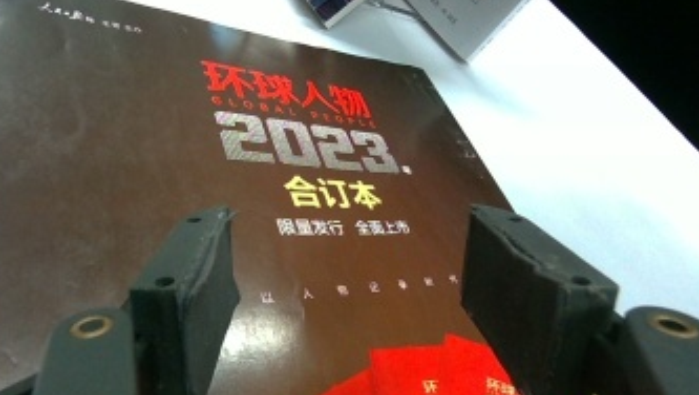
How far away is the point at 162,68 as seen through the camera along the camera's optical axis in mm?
159

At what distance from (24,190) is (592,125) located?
402mm

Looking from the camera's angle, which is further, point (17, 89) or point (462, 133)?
point (462, 133)

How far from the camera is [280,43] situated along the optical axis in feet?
0.699

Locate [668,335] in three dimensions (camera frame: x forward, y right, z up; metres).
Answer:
(0.061, 0.041, -0.018)

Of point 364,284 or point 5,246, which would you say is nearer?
point 5,246

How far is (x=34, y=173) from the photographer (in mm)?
110

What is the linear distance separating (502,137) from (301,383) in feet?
0.694

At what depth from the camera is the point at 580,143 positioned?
1.134 ft

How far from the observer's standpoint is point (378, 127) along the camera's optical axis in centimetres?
21.2

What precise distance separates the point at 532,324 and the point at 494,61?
1.054 ft

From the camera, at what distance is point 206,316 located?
0.239ft

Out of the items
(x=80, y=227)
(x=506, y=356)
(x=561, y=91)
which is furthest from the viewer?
(x=561, y=91)

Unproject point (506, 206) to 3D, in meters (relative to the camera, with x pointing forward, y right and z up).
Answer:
(0.229, 0.076, -0.005)

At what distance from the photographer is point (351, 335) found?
133 millimetres

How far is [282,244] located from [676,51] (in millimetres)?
786

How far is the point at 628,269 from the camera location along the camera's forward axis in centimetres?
25.8

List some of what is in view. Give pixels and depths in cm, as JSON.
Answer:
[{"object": "brown book", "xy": [129, 164], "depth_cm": 12.7}]
